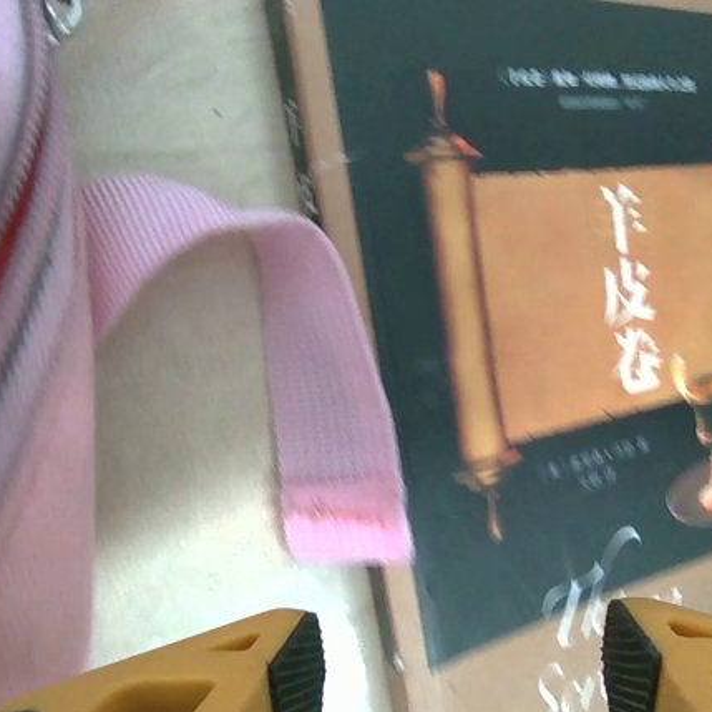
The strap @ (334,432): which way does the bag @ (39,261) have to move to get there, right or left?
right
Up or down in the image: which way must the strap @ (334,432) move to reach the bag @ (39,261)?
up
